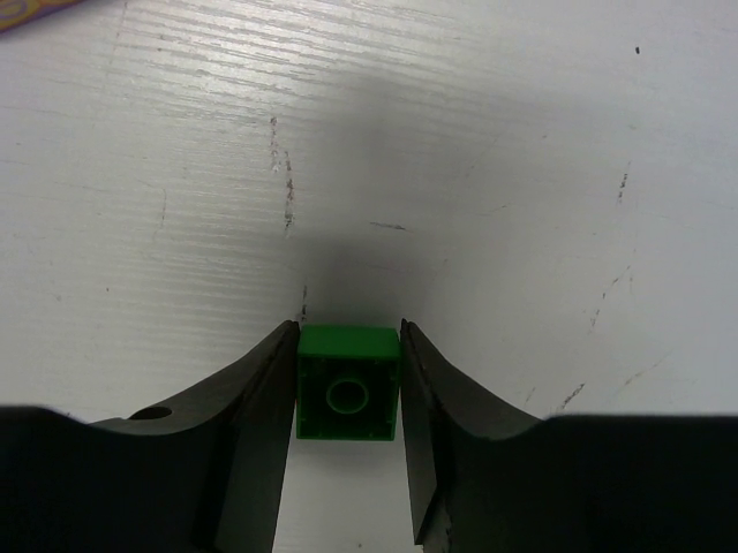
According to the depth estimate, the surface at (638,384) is 0.171 metres from the camera.
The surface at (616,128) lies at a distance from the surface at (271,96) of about 0.103 metres.
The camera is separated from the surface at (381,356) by 0.132 metres.
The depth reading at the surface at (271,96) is 0.127 metres.
